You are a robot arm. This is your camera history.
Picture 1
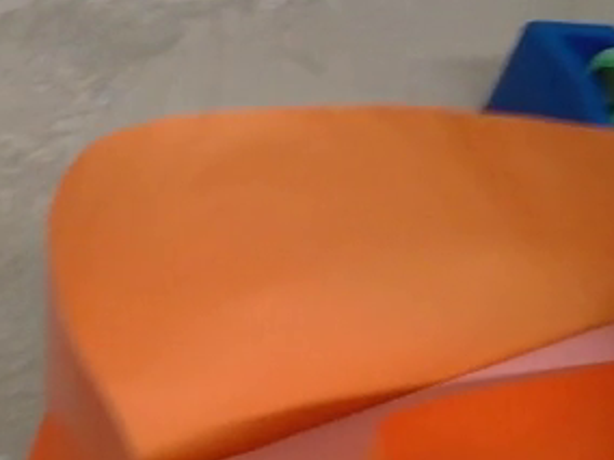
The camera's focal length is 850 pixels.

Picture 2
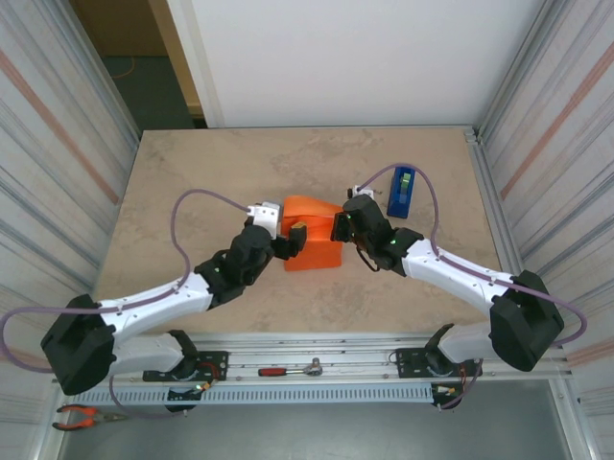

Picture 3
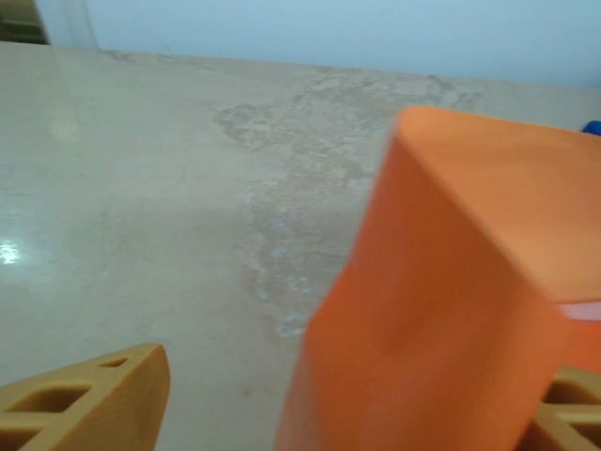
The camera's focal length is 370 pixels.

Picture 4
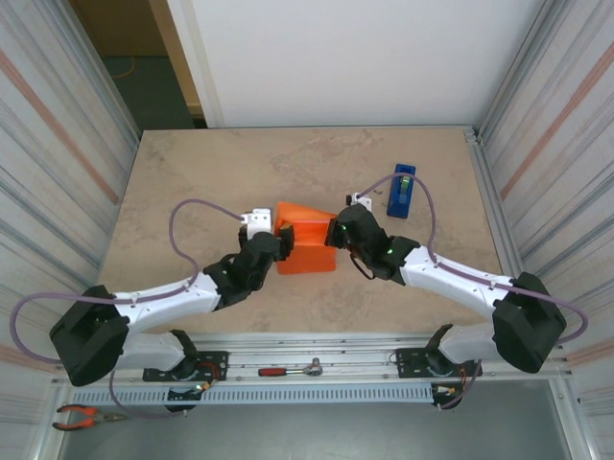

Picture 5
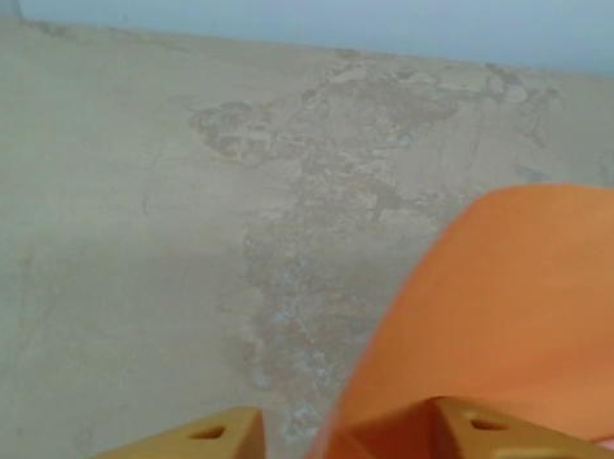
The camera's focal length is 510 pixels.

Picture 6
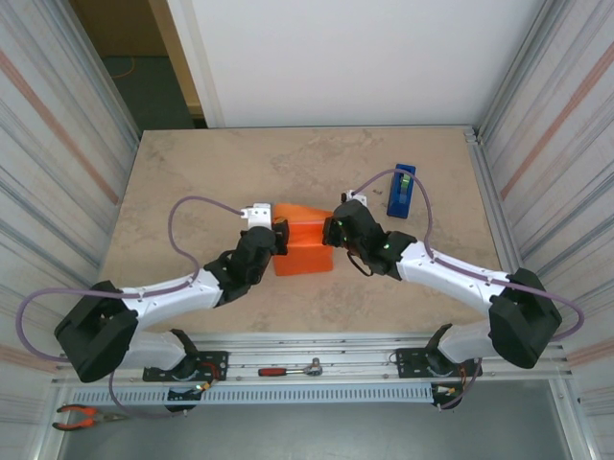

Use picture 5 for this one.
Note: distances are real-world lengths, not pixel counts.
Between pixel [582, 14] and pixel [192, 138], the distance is 49.7cm.
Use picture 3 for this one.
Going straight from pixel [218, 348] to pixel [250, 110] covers 28.5cm.
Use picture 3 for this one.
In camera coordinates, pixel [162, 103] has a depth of 41.7cm.
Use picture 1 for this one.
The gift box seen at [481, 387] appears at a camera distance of 17.5cm.
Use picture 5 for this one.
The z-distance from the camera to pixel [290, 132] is 41.6cm.
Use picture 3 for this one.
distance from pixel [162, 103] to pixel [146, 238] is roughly 19.6cm
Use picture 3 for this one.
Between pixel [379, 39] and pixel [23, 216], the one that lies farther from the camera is pixel [379, 39].
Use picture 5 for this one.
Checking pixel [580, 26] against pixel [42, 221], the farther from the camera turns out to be pixel [580, 26].
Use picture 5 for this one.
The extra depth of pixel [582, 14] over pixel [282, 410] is 33.3cm.
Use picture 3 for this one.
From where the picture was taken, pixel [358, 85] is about 50.3cm away.
